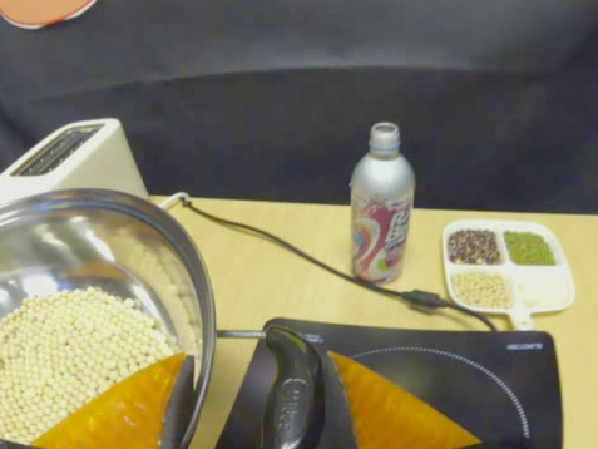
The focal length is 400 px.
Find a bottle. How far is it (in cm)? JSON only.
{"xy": [381, 207], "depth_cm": 37.4}
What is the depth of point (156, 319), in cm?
24.1
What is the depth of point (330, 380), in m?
0.121
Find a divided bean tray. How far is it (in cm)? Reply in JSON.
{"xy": [505, 260], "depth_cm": 40.7}
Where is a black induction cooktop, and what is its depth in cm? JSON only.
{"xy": [445, 383], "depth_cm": 26.7}
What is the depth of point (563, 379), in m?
0.261
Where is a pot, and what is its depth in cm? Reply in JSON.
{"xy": [6, 257], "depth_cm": 28.7}
